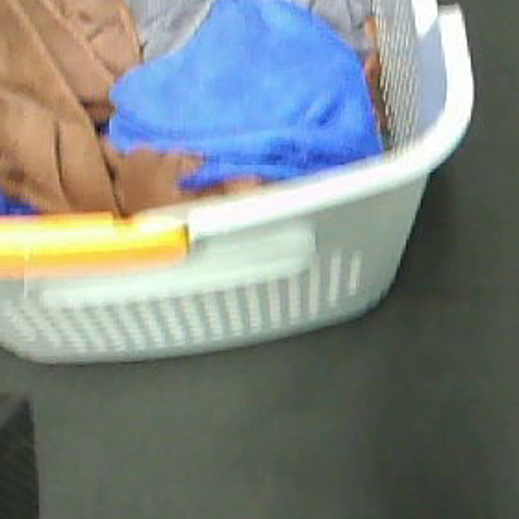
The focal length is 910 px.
Planning a pinch grasp on the blue cloth at <264, 95>: how wide is it? 146 millimetres
Range to the white basket at <288, 258>? 392 millimetres
